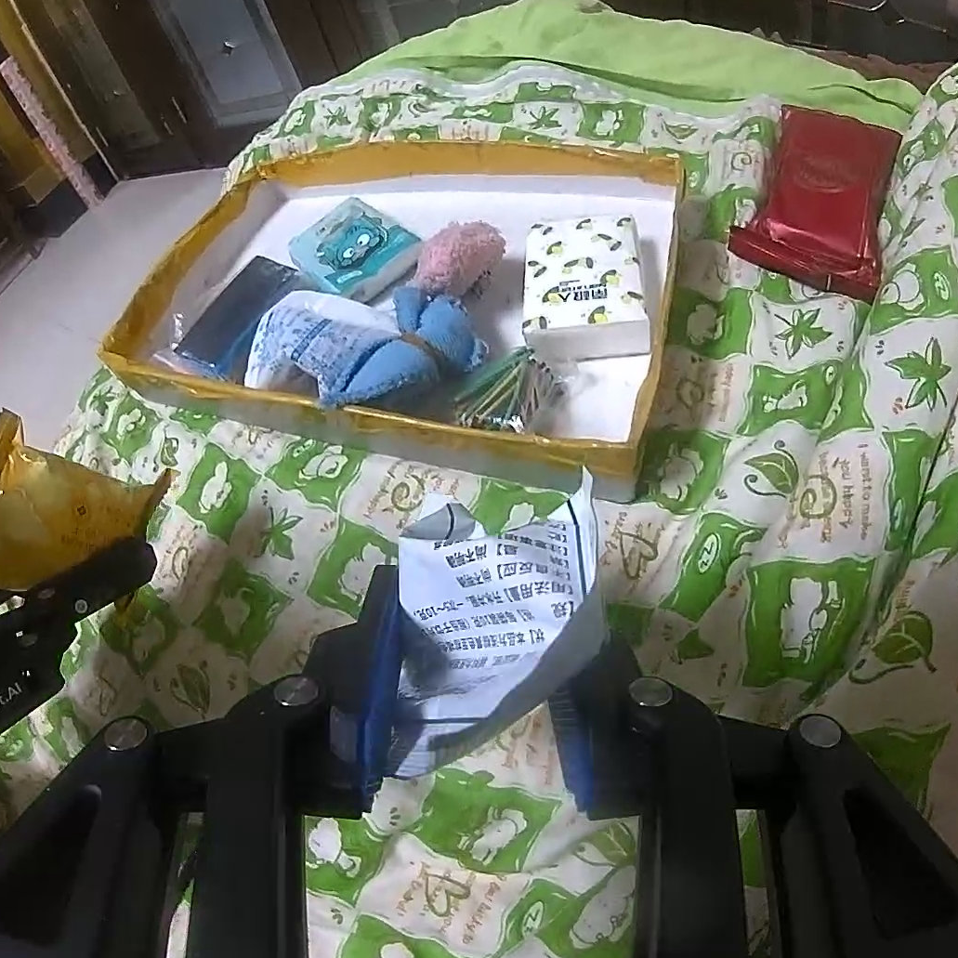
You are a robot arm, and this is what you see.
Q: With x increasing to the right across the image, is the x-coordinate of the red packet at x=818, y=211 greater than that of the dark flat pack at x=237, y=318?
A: yes
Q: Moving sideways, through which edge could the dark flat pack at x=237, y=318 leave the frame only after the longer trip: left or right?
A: right
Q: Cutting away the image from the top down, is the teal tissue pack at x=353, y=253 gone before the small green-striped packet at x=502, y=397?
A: yes
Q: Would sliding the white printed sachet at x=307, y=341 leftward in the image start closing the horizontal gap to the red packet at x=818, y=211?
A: no
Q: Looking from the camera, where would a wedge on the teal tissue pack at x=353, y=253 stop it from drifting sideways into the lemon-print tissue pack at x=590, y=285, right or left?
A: right
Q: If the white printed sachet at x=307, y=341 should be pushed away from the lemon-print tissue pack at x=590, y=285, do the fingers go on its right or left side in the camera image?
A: right
